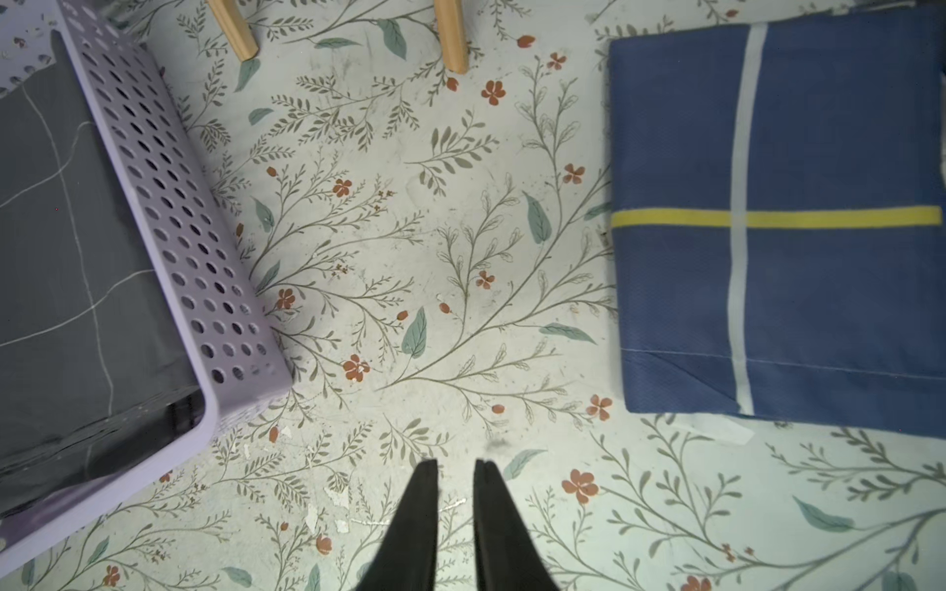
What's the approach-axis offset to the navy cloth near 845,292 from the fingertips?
9.7 centimetres
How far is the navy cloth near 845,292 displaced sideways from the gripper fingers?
20.5 centimetres right
